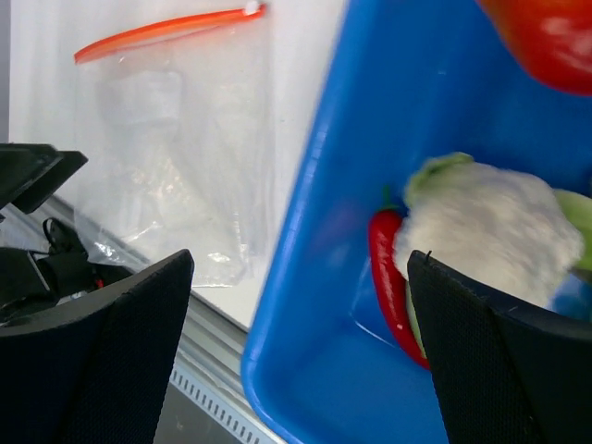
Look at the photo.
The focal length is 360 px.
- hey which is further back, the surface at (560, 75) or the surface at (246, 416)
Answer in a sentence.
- My answer is the surface at (246, 416).
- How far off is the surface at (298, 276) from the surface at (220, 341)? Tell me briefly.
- Roughly 25.2 centimetres.
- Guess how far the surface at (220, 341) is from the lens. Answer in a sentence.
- The surface at (220, 341) sits about 44.0 centimetres away.
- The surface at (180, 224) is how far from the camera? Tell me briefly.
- 44.2 centimetres.
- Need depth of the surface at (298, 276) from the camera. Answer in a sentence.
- I'd say 24.2 centimetres.
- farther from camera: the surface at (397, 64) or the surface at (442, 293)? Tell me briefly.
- The surface at (397, 64), by depth.
